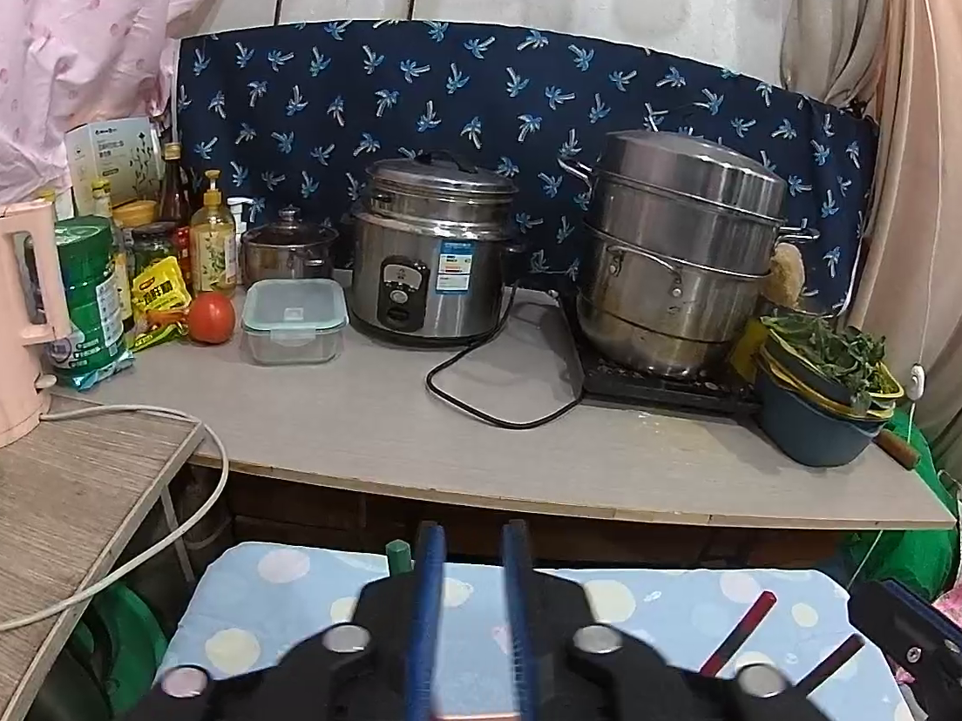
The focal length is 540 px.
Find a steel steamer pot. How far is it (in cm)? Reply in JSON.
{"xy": [430, 218], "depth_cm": 71.1}
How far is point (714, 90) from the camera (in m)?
0.823
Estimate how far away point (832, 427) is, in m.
0.602
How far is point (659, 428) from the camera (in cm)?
69.4
